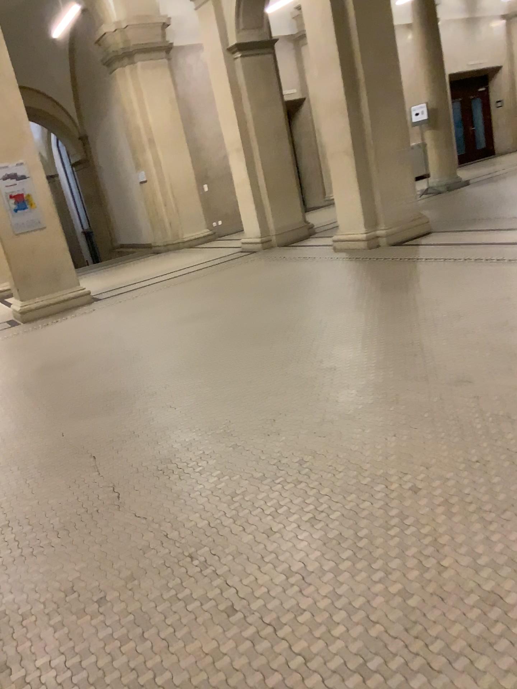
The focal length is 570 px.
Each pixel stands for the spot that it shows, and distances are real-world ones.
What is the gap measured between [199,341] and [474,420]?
2.76 m

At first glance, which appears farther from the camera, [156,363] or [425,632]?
[156,363]

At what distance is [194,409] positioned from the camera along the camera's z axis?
11.7ft

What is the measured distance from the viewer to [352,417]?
2.99 metres

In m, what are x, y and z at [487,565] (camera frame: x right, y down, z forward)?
(0.73, 0.72, 1.80)

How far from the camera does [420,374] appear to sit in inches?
131

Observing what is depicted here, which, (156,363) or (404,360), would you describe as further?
(156,363)

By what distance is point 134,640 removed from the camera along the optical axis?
182cm

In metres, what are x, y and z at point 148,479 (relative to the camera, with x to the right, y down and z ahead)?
(-0.54, 0.70, 2.82)

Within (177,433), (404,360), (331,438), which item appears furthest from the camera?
(404,360)

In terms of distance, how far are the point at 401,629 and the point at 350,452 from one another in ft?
3.45

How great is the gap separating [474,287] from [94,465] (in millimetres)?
3266

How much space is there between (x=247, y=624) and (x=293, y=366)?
2256mm

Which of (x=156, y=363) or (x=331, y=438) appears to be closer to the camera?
(x=331, y=438)

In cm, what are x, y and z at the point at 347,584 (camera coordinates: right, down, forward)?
(29, 80, 186)

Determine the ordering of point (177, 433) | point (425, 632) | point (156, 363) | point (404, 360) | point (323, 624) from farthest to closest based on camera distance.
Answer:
point (156, 363) > point (404, 360) > point (177, 433) > point (323, 624) > point (425, 632)

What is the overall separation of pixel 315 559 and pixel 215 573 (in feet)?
1.18

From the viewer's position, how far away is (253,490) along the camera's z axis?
2520 millimetres

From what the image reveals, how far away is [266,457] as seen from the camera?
2.77m

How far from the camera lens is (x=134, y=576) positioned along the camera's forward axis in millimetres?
2117

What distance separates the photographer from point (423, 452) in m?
2.51

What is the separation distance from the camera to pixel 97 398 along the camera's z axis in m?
4.15

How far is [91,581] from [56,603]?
137 millimetres
